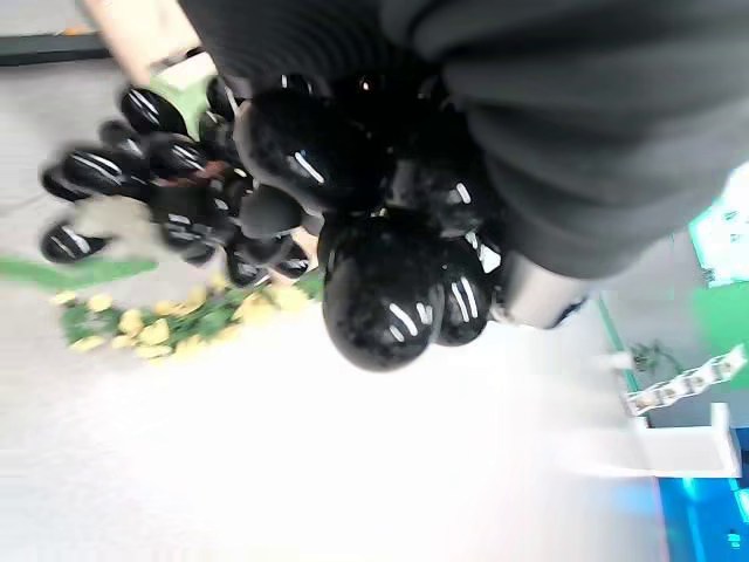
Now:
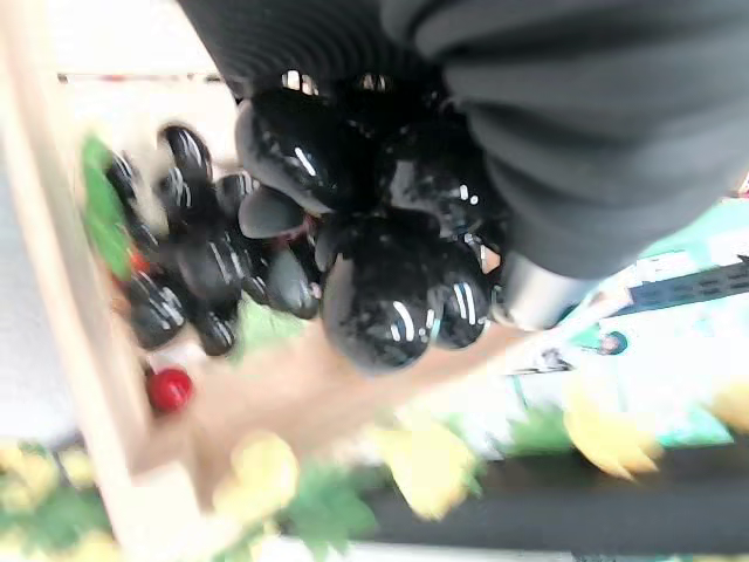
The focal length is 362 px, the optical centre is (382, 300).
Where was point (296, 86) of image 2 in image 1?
moved
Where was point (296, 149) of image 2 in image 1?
moved
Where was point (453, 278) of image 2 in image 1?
on the gripper
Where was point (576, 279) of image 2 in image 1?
on the gripper
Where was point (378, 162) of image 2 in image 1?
on the gripper
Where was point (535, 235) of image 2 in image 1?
on the gripper
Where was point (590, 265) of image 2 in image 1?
on the gripper
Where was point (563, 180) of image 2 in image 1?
on the gripper
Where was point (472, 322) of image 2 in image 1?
on the gripper
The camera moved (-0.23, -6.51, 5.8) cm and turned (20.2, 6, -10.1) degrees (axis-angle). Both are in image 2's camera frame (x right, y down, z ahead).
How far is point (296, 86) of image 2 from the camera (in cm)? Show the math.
Match in image 1: it moved, so can't triangulate
Depth: about 8.8 cm
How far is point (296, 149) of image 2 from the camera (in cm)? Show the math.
Match in image 1: it moved, so can't triangulate
Depth: about 7.8 cm
